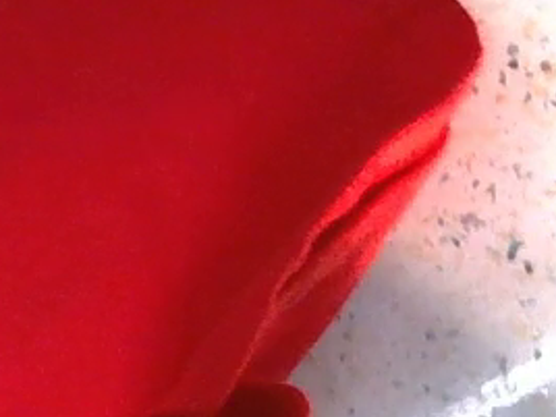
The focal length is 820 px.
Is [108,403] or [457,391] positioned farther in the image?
[108,403]

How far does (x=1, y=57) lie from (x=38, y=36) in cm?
1.2

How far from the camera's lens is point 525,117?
0.157 metres

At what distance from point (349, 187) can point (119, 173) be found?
0.057 m

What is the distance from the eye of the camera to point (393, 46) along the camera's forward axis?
15.7cm

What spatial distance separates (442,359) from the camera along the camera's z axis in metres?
0.178

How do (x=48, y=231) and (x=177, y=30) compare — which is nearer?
(x=177, y=30)

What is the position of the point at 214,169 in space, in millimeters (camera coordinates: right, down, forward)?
(-14, -9, 178)

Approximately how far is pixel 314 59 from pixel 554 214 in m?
0.053

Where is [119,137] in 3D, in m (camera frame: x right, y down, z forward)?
(-0.036, -0.016, 0.183)

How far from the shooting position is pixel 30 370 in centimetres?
21.6

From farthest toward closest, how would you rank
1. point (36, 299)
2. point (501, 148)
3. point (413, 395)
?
1. point (36, 299)
2. point (413, 395)
3. point (501, 148)

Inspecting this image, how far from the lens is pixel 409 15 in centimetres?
15.5

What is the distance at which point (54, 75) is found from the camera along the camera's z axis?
0.603 feet

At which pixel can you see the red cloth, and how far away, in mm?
[32,137], 192 mm

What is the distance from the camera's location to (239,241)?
179 millimetres

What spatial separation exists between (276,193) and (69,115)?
0.176 ft

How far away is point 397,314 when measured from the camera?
0.178m
